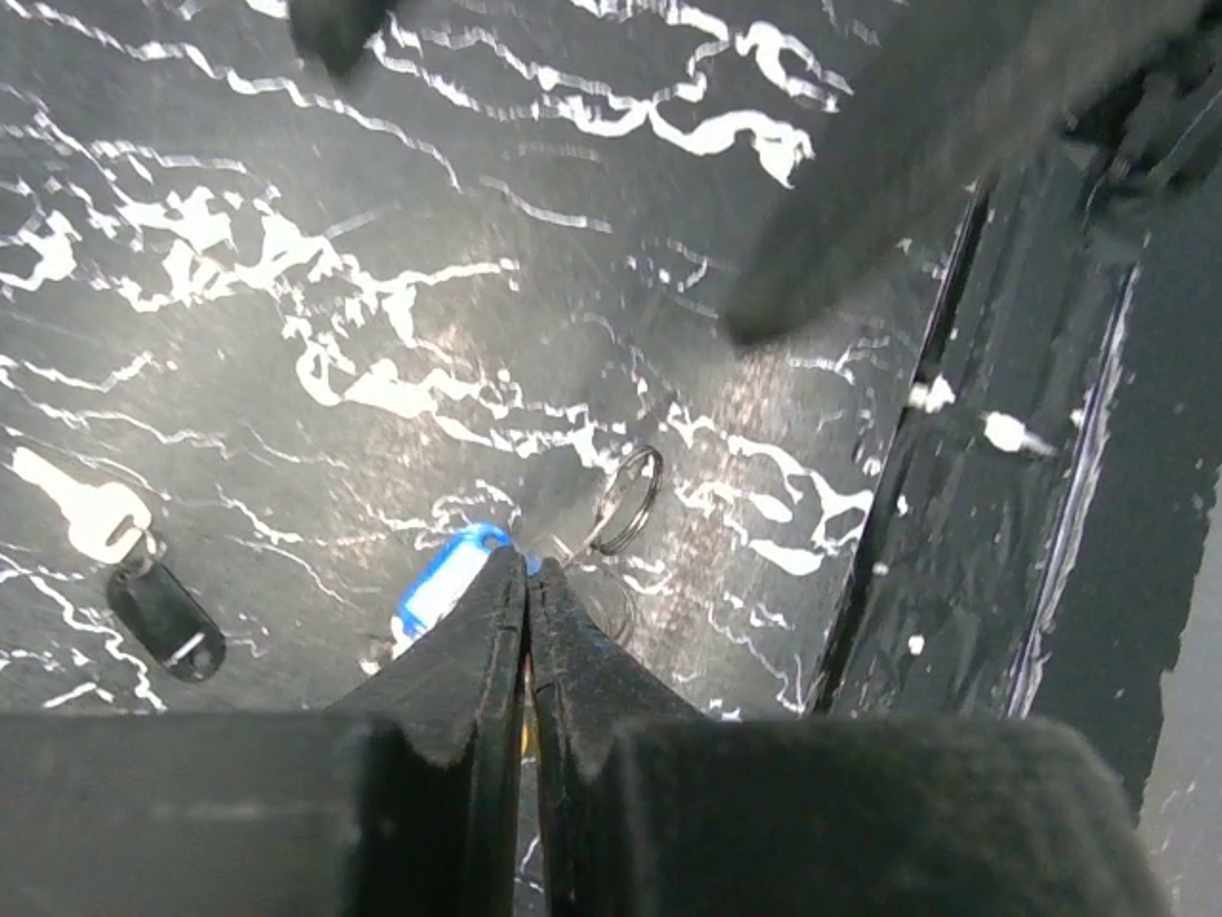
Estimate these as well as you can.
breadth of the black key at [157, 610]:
2.3cm
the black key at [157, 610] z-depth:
28.2cm
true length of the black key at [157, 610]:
4.9cm
